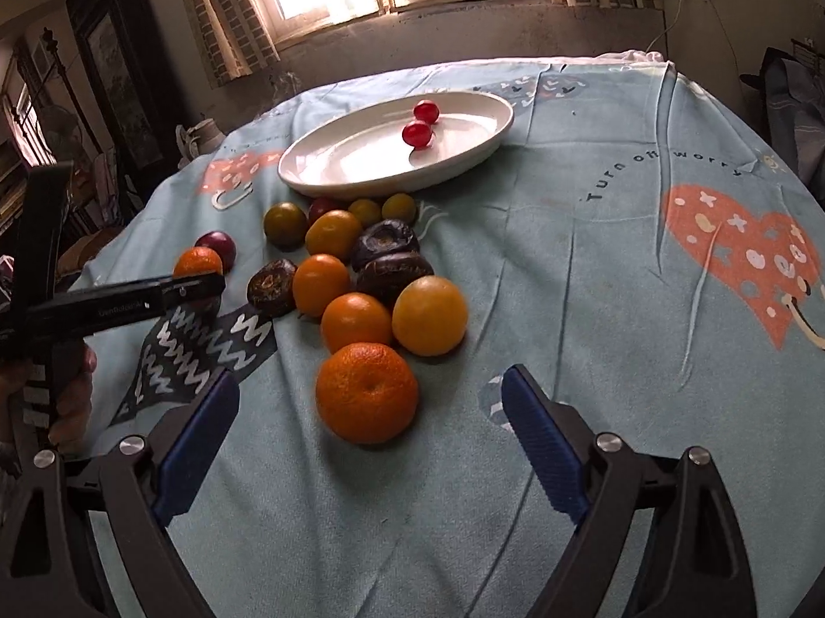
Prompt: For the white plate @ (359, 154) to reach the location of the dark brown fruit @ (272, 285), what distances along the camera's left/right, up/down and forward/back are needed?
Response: 5.3 cm to the left, then 14.5 cm down, then 16.2 cm back

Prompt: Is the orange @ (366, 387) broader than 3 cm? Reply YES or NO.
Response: YES

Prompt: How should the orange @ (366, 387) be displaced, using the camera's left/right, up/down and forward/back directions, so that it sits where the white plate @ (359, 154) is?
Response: 1.3 cm to the left, then 18.3 cm up, then 25.8 cm forward

